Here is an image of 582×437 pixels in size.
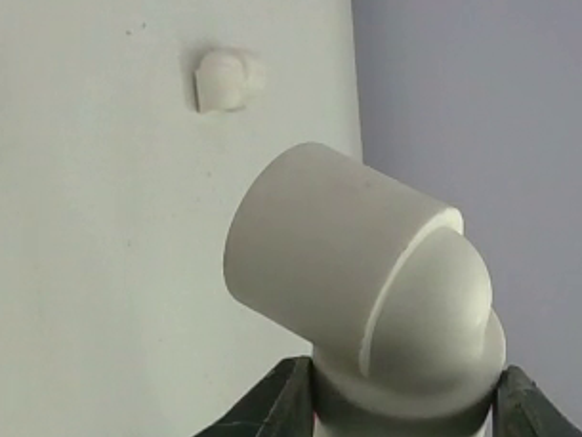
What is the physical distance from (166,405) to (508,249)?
0.472 m

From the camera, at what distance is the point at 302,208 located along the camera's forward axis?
0.131m

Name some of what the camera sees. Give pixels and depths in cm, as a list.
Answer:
- white plastic elbow fitting (367, 308): 12.0 cm

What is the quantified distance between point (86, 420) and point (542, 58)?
0.633 metres

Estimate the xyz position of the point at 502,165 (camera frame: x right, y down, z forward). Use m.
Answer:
(0.241, -0.061, 0.835)

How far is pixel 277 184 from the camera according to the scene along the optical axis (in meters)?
0.136

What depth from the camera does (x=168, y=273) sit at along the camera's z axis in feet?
1.688

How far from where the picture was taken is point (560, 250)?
793 millimetres

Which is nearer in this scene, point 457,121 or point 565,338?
point 565,338

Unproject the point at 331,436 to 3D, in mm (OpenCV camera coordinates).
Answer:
(8, 41, 138)

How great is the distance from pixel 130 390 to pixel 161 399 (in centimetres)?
3.1

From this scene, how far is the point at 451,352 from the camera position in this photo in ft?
0.400

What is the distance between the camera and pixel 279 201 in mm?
134

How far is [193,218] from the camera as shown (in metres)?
0.549

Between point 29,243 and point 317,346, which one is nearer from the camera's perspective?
point 317,346

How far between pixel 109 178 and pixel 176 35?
139mm

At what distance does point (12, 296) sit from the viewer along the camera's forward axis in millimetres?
398

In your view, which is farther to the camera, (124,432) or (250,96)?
(250,96)
